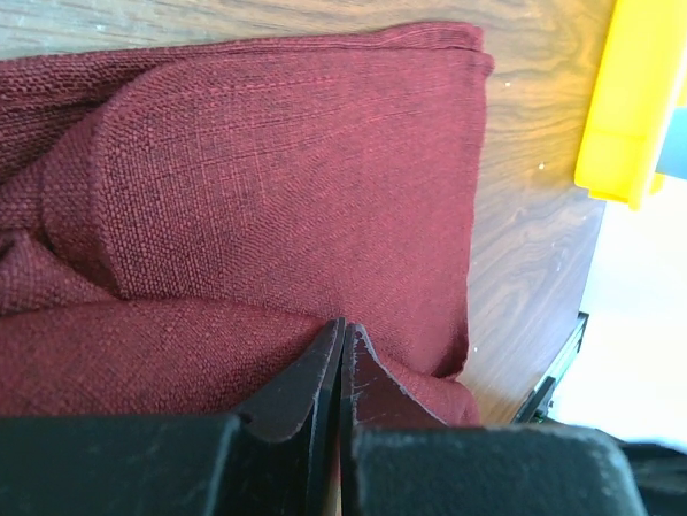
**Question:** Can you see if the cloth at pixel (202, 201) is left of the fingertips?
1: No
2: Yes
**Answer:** 2

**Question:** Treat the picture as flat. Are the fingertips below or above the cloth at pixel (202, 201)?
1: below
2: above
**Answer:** 1

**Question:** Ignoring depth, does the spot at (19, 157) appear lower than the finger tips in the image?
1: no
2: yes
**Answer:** 1

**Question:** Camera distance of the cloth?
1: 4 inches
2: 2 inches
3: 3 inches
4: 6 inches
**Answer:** 1

